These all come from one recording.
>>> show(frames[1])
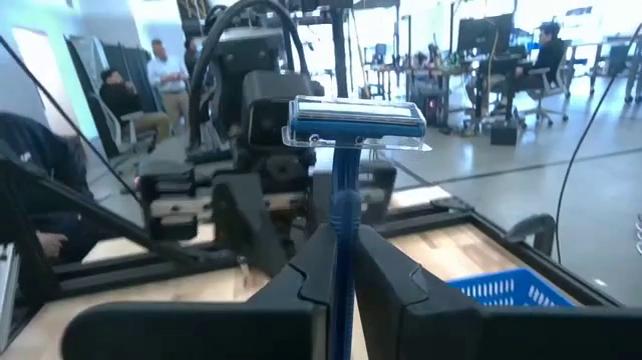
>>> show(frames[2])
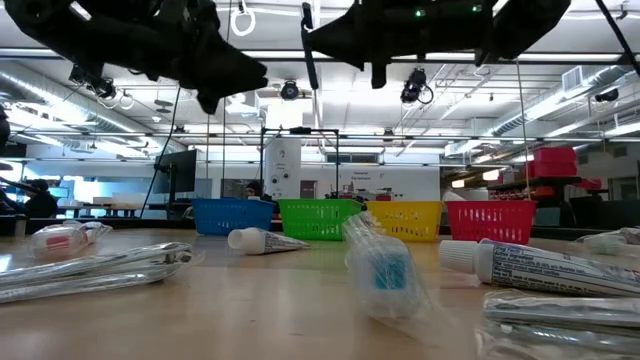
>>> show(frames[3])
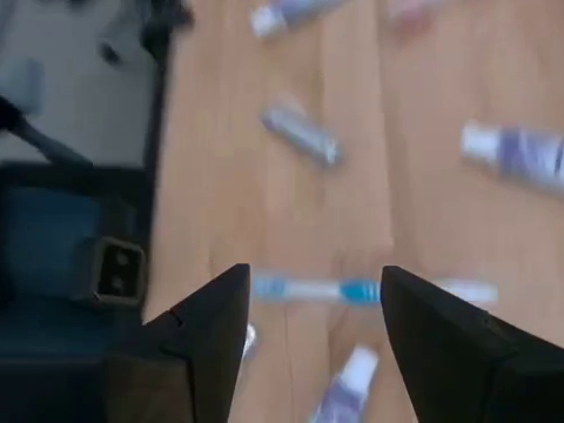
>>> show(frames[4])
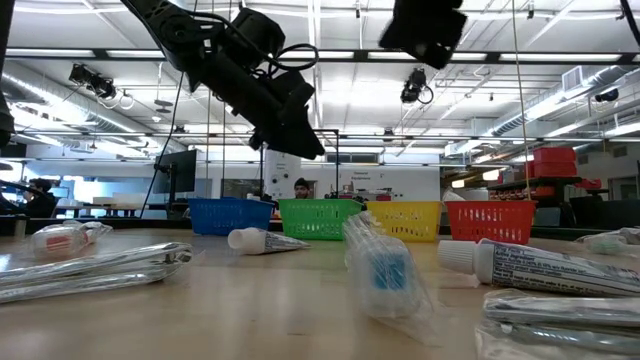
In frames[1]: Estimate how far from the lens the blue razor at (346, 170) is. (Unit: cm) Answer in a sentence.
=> The depth is 9.8 cm.
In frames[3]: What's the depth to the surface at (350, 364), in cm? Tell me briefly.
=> Roughly 23.1 cm.
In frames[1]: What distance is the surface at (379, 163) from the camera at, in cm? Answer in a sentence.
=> That's 25.2 cm.
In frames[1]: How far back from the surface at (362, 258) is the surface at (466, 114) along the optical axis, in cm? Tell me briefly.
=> Roughly 430.3 cm farther from the camera.
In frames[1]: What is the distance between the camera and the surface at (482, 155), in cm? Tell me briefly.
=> Close to 348.8 cm.
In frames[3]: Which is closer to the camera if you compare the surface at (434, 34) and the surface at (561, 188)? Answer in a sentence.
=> That's the surface at (561, 188).
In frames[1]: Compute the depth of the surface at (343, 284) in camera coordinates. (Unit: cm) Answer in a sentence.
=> It's 9.9 cm away.
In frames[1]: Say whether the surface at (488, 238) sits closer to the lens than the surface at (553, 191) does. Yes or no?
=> Yes
